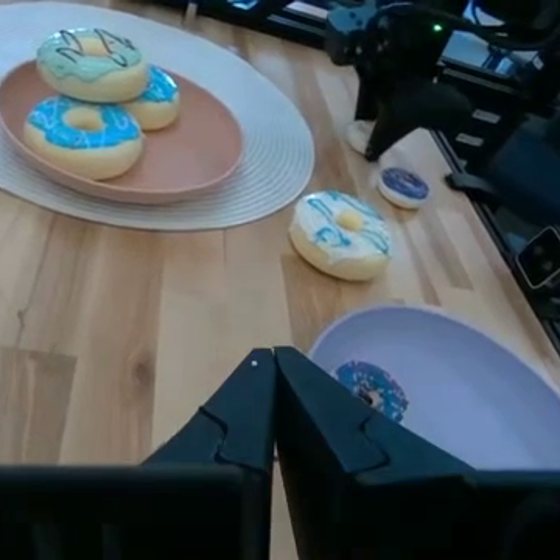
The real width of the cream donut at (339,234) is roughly 7.5 centimeters.
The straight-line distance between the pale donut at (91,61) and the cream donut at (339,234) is 22.0 centimeters.
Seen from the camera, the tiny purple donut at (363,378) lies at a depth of 29.7 centimeters.
